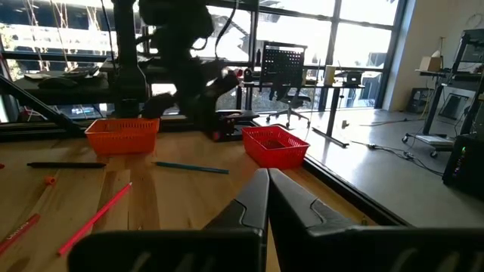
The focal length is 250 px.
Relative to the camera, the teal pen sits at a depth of 519 millimetres.
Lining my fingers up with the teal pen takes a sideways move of 175 millimetres to the left.
